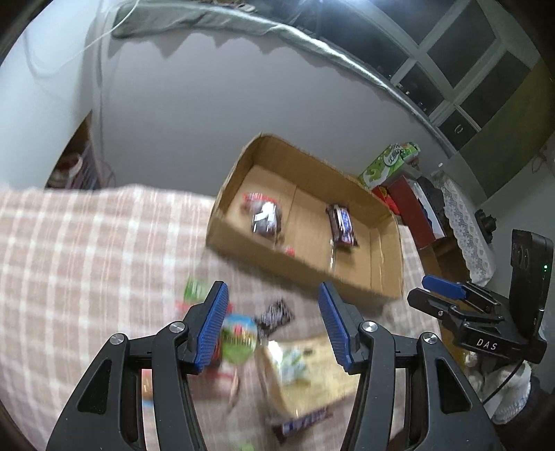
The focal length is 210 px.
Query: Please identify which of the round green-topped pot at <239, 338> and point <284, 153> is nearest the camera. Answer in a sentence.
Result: Between point <284, 153> and the round green-topped pot at <239, 338>, the nearer to the camera turns out to be the round green-topped pot at <239, 338>.
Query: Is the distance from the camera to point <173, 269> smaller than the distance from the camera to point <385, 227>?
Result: Yep.
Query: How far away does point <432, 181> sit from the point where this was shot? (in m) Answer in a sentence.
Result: From where the picture was taken, point <432, 181> is about 1.01 m away.
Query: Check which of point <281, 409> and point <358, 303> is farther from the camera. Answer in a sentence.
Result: Between point <281, 409> and point <358, 303>, the object deeper in the scene is point <358, 303>.
